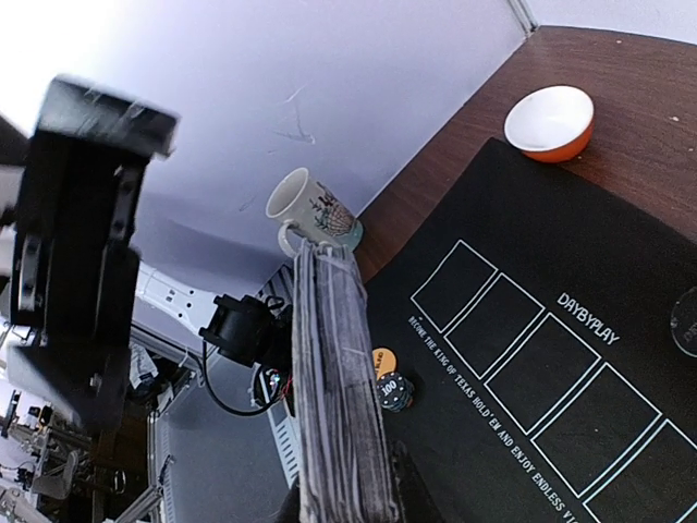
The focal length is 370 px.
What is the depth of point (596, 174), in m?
0.358
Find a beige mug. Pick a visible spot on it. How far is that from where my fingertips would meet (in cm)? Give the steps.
Where the fingertips would meet: pixel (359, 457), depth ≈ 9.2 cm
Beige mug: pixel (306, 209), depth ≈ 52.1 cm
Ahead = object depth - fingertip depth = 52.1 - 9.2 = 42.9 cm
Right of the fingertips ≈ -6.9 cm
Down from the fingertips ≈ -12.4 cm
Total distance = sqrt(ahead^2 + right^2 + down^2) = sqrt(42.9^2 + (-6.9)^2 + (-12.4)^2) = 45.2 cm
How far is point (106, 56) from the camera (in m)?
0.423
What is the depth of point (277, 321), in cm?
49.3
